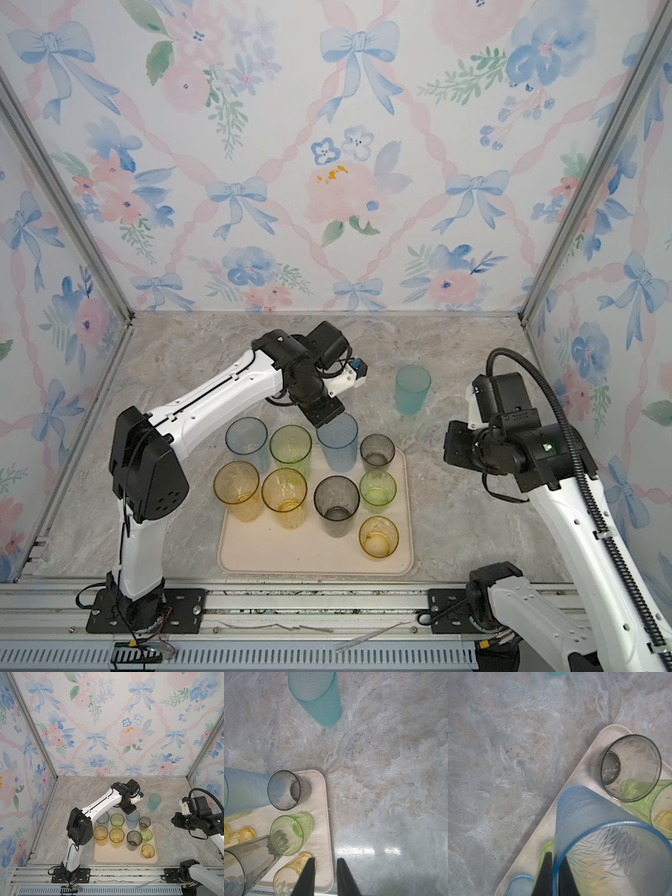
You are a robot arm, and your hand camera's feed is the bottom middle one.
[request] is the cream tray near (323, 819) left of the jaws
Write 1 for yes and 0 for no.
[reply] 1
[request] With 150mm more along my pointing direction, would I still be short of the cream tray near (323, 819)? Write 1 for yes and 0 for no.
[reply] 1
